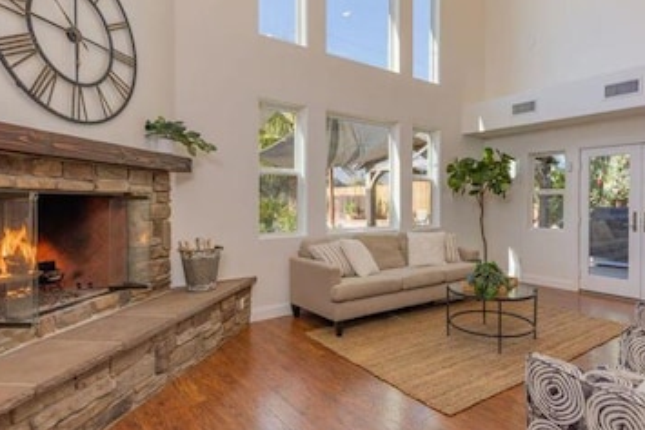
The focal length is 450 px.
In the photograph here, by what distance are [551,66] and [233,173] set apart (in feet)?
15.2

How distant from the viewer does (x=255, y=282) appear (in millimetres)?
4551

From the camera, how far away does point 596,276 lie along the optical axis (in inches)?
217

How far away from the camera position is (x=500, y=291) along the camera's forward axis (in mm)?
3644

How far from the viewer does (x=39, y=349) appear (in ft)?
8.44

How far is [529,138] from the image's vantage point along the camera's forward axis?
6.29 meters

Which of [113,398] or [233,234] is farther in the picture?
[233,234]

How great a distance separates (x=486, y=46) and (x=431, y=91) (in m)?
1.52

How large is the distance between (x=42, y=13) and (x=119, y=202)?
1.37 m

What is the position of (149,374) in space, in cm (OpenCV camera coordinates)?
(-107, 102, 298)

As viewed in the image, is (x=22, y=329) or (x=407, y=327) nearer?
(x=22, y=329)

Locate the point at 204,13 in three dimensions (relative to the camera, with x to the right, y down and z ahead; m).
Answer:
(-1.07, -1.89, 4.32)

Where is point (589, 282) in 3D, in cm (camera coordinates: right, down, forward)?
(359, 90, 559)

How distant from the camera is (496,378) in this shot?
9.75 feet

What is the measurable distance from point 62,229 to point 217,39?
7.17 feet

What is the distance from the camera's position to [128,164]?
135 inches

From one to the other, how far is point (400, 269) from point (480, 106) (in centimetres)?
300

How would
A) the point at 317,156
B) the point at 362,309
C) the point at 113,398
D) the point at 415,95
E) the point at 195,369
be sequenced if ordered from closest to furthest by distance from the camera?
the point at 113,398 < the point at 195,369 < the point at 362,309 < the point at 317,156 < the point at 415,95

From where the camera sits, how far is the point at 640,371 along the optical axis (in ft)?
6.98

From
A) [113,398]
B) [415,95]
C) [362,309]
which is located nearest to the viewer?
[113,398]

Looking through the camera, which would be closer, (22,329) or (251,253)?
(22,329)

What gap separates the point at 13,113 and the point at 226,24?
7.37 ft

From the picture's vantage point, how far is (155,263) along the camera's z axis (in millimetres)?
3907
